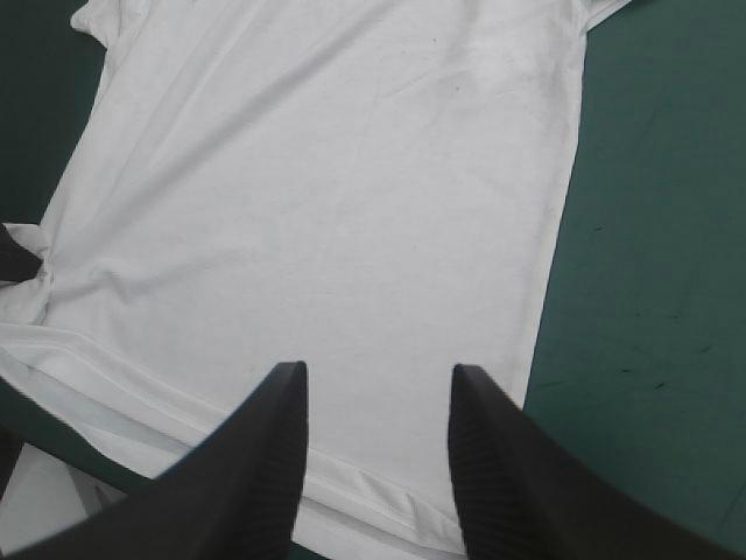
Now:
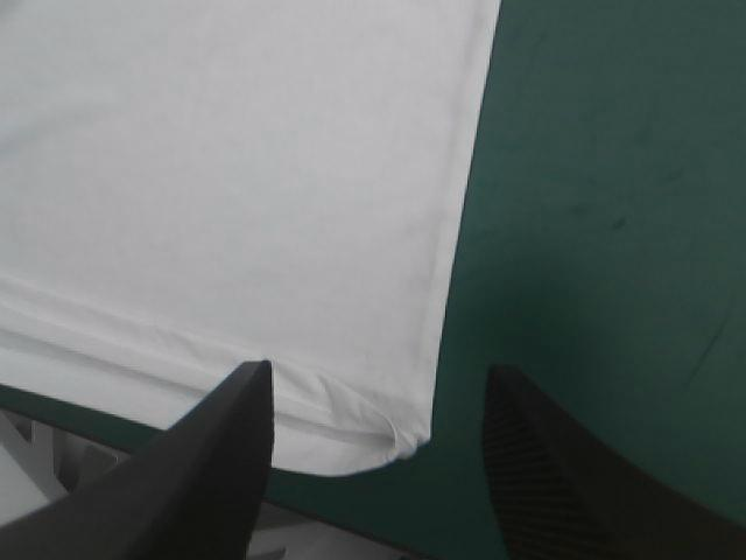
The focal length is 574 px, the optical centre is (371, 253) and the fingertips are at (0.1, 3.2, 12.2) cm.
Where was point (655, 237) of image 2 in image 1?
[689, 400]
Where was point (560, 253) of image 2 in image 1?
[611, 404]
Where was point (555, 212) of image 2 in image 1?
[607, 370]
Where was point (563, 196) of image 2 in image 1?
[614, 357]
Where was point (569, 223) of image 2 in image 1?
[619, 380]
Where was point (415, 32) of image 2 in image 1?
[499, 217]
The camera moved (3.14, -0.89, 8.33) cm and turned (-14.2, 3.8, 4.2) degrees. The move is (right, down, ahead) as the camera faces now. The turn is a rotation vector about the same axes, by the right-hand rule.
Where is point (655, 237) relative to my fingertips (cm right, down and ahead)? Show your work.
Same point in image 1: (689, 400)
Lens distortion: small, but there's too little parallax to triangulate reliably
Depth by eye ≈ 25.6 cm
Right of the camera ≈ 12.5 cm
Down from the camera ≈ -0.7 cm
Offset = (right, down, depth) - fingertips = (12.5, -0.7, 25.6) - (0.1, 3.2, 12.2) = (12.4, -3.9, 13.4) cm
Between the fingers? no
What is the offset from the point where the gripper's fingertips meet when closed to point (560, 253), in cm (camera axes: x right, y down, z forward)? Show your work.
Same point in image 1: (611, 404)
Lens distortion: small, but there's too little parallax to triangulate reliably
Depth by eye ≈ 26.7 cm
Right of the camera = (x - centre x) · depth / focal length = (560 - 371) · 26.7 / 574 = 8.8 cm
Down from the camera = (y - centre y) · depth / focal length = (253 - 253) · 26.7 / 574 = 0.0 cm
Offset = (right, down, depth) - fingertips = (8.8, 0.0, 26.7) - (0.1, 3.2, 12.2) = (8.7, -3.2, 14.5) cm
Between the fingers? no
